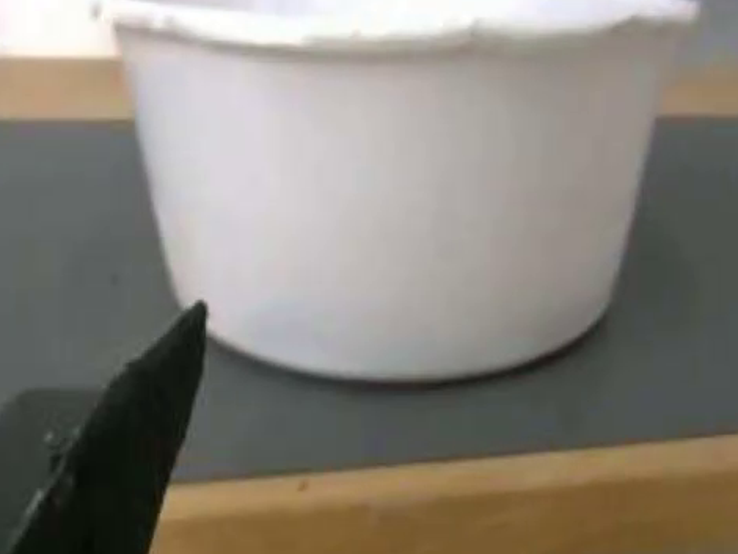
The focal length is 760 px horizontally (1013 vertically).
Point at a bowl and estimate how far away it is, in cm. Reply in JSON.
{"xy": [390, 162], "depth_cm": 24.1}
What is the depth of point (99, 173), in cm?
46.3
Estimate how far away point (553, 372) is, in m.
0.295
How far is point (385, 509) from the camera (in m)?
0.233
